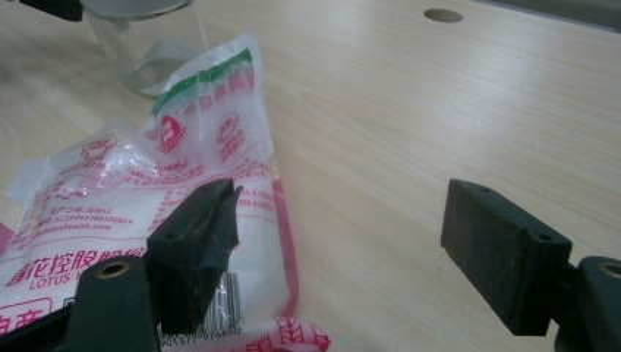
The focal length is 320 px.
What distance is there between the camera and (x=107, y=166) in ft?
0.60

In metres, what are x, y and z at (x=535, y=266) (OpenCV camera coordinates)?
(0.047, 0.019, 0.066)

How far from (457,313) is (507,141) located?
0.484 ft

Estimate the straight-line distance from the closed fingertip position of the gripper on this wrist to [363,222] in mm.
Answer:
84

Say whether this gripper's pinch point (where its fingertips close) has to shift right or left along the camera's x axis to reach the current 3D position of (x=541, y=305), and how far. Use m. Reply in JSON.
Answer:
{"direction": "right", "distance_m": 0.041}

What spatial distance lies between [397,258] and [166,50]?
0.759 ft

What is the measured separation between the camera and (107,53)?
25.8 cm

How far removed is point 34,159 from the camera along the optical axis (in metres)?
0.23

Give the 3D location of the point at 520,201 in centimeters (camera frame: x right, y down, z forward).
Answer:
(13.3, 1.6, 20.0)

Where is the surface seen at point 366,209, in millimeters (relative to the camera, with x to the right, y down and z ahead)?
(35, 20, 197)

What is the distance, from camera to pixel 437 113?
26.2 cm

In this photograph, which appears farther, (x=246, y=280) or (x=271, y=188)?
(x=271, y=188)

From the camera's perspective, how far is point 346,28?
14.92 inches

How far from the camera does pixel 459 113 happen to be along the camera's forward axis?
0.26m

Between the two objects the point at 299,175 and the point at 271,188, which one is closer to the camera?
the point at 271,188

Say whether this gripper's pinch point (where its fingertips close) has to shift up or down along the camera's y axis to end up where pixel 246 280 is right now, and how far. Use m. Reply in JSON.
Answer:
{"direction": "down", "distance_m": 0.033}

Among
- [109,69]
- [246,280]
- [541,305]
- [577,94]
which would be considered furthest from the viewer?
[109,69]

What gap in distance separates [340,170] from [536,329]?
0.16 m

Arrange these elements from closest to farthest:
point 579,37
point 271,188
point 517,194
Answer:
1. point 271,188
2. point 517,194
3. point 579,37

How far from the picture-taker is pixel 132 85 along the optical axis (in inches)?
10.68

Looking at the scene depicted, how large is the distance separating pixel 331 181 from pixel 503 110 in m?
0.17

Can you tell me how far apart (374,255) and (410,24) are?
32.5 cm

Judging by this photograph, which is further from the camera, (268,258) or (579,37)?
(579,37)

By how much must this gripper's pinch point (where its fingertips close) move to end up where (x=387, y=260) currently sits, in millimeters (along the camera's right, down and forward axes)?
(33, 39, 61)

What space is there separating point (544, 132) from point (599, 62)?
159 mm

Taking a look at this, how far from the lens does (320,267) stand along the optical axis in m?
0.17

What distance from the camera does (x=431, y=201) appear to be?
20.0cm
